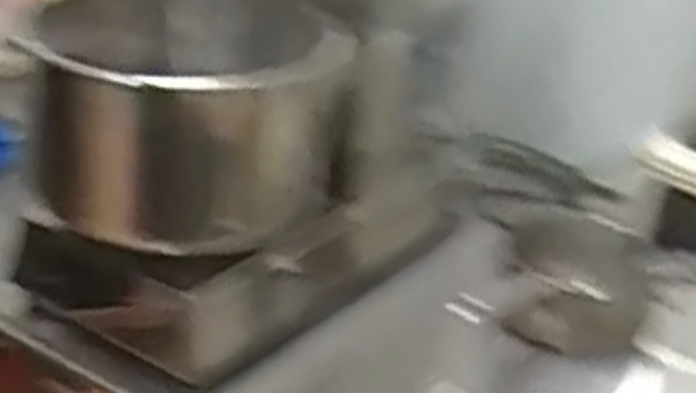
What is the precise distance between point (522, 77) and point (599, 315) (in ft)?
1.174

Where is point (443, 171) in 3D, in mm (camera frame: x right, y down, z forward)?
(112, -30, 1471)

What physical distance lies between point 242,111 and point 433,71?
375mm

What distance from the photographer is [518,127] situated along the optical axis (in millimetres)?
1483

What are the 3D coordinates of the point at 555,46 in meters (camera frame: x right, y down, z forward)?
(0.235, -0.171, 1.427)

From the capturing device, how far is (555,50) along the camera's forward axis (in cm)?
143.2

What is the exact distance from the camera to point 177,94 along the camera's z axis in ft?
3.330

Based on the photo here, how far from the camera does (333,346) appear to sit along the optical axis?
1.244m

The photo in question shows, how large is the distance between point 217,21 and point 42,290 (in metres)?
0.343

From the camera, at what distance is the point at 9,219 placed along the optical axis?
1227mm

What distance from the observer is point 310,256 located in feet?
4.175

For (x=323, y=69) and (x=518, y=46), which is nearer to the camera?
(x=323, y=69)

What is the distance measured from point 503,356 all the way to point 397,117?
263mm

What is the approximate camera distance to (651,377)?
45.31 inches

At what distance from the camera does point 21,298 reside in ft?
4.092

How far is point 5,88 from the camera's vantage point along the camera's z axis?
1528 mm

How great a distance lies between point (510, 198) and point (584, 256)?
29.4 cm

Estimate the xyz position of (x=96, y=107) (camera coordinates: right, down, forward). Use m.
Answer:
(-0.222, -0.079, 1.043)

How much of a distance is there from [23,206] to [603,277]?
58.8cm
